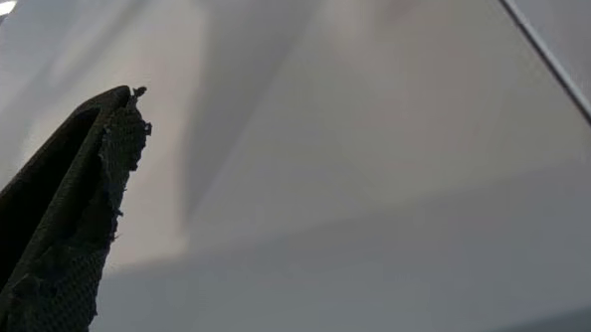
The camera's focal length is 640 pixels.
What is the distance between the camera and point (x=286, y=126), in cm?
29.9 cm
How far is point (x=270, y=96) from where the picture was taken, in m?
0.321 m
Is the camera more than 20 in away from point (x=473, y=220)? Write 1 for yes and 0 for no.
0
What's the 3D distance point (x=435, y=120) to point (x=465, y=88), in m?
0.025 m
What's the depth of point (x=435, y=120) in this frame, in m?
0.276 m
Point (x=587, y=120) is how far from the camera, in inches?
9.9 in
